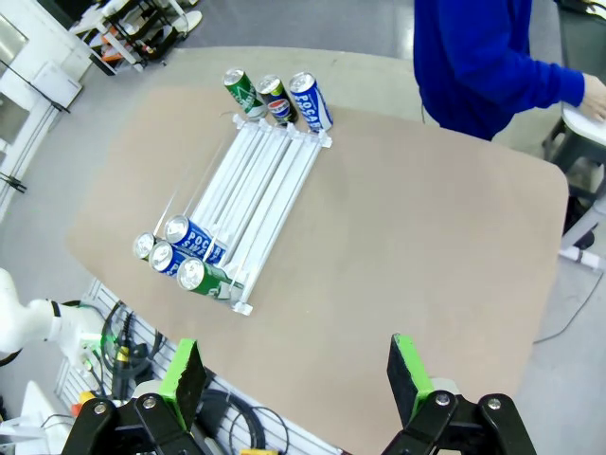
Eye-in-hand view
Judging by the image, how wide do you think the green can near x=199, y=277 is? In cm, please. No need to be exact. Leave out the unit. 5
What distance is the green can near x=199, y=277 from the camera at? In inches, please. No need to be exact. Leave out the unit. 20
